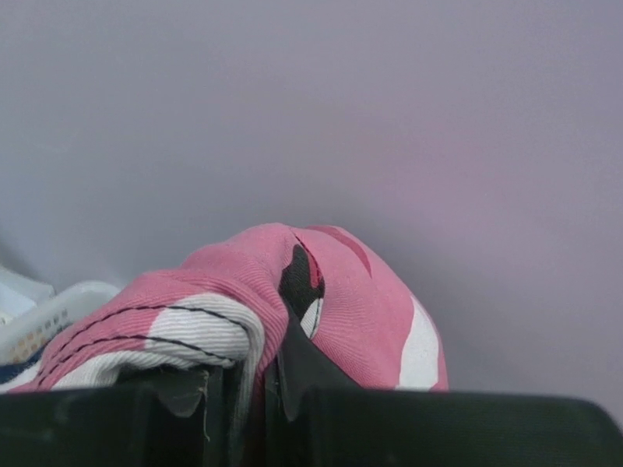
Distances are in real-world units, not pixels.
measured distance pixel [98, 128] to pixel [191, 143]: 11cm.
measured depth of pixel [58, 16]: 37cm.
front-most of pixel [367, 43], pixel [156, 92]: Pixel [367, 43].
pixel [194, 175] depth: 38cm.
